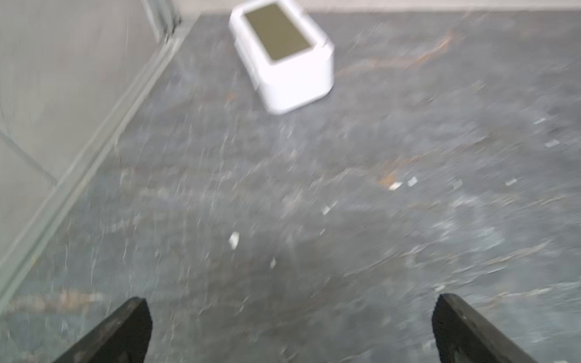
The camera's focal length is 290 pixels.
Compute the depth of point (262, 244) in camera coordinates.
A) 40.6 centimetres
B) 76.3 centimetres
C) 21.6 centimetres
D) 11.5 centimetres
C)
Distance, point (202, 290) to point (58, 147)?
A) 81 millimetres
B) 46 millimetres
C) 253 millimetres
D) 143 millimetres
C)
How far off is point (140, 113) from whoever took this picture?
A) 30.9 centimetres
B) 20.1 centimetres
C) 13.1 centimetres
A)
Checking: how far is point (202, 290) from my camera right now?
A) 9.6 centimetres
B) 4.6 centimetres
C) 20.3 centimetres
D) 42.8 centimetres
C)
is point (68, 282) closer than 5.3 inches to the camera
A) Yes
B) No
B)
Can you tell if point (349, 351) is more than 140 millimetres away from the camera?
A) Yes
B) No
A)
